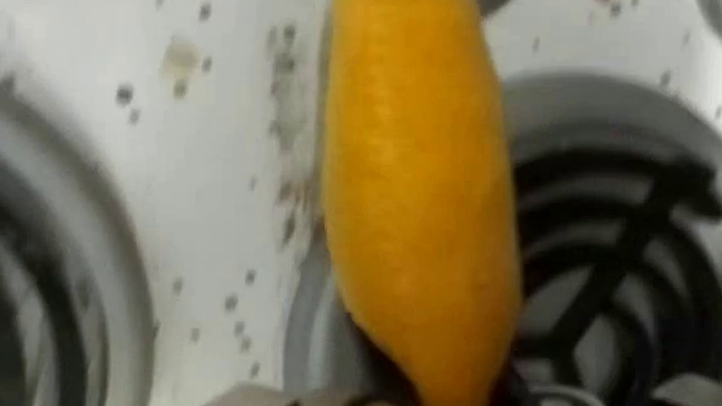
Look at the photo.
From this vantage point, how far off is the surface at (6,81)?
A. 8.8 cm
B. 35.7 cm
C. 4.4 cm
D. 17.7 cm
D
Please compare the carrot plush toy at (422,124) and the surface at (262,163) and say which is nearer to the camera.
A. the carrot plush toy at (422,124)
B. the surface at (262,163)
A
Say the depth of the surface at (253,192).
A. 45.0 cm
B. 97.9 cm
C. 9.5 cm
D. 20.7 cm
D
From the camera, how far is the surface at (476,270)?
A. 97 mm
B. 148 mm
B
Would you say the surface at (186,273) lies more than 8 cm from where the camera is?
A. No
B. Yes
B
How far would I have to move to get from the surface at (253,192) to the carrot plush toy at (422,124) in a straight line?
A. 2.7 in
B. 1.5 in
A
